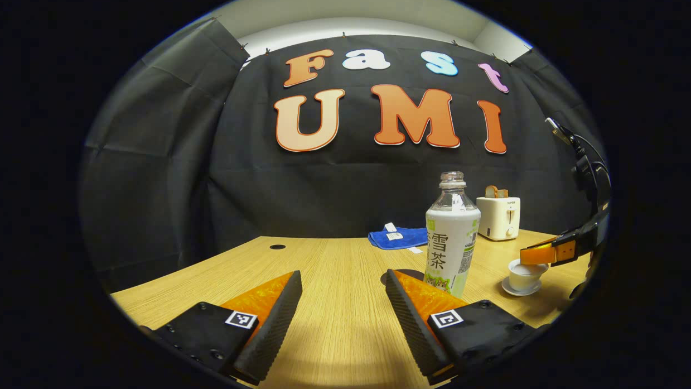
> Is the gap between the camera and pixel (395, 226) smaller than 1900 mm?
Yes.
> For this image, is the camera closer to pixel (449, 220) or not, when compared with pixel (337, 124)?
Yes.
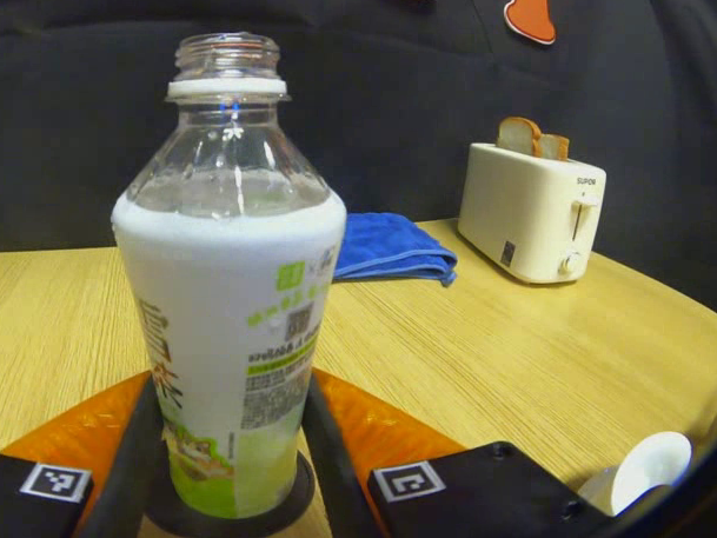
> Is the gap between the camera and pixel (303, 103) smaller than 700 mm?
Yes.
> For this image, is the camera closer to pixel (485, 251) or not, when compared with pixel (358, 391)?
No.
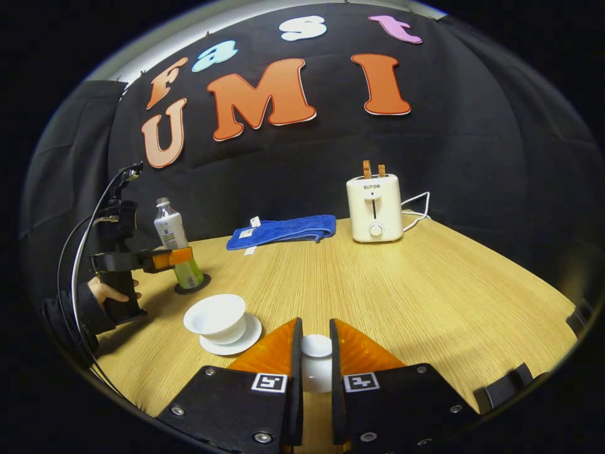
> Is the gap between the camera and the bottle at (169, 231) smaller than 800 mm?
Yes.
> For this image, is the camera closer to the white teacup lid at (316, 347) or not, when compared with pixel (165, 327)?
Yes.
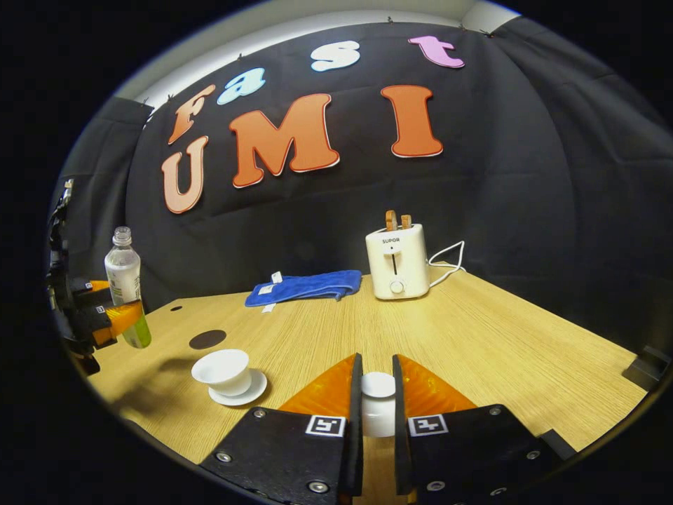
> Is the gap between the camera and the dark round coaster at (207, 339) smaller than 600 mm?
Yes.
> For this image, is the camera closer to pixel (534, 333) or not, when compared with the folded blue cloth at (306, 286)?
Yes.
